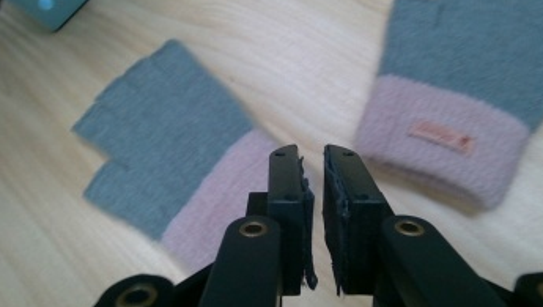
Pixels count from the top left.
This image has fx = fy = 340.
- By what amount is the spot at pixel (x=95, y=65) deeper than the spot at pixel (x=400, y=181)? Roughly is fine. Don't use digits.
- Sixty-five millimetres
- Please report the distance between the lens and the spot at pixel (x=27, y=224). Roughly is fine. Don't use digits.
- Two hundred twenty-two millimetres
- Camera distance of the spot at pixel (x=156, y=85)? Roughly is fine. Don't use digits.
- Two hundred thirty-two millimetres
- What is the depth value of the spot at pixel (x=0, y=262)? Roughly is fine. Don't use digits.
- Two hundred sixteen millimetres
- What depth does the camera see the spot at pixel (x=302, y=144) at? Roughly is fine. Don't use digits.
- Two hundred seven millimetres
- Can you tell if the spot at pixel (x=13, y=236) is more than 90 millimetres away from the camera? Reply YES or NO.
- YES
